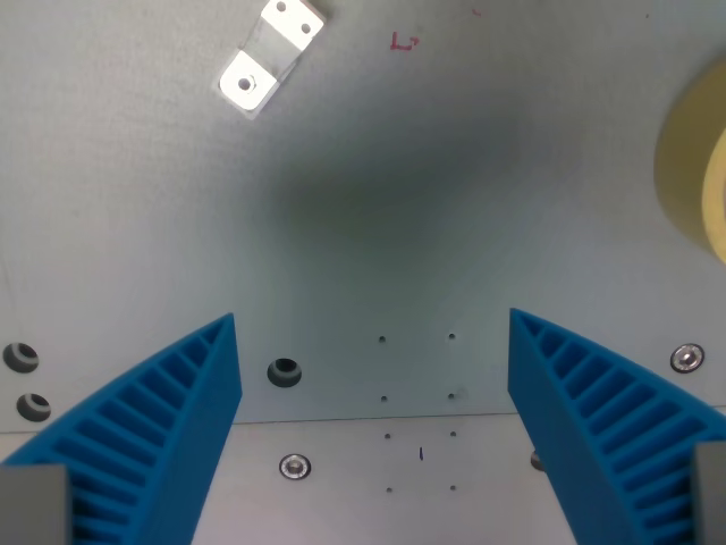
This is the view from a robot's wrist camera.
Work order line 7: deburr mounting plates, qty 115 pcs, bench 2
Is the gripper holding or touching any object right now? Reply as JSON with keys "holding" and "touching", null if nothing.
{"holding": null, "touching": null}
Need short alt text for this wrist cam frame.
Open blue gripper above a grey metal work surface
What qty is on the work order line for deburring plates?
115 pcs
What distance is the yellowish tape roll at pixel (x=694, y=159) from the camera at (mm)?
280
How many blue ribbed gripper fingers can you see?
There are two blue ribbed fingers.
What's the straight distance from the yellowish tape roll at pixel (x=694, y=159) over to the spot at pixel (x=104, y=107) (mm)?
249
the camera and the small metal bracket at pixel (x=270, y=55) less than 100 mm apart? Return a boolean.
False
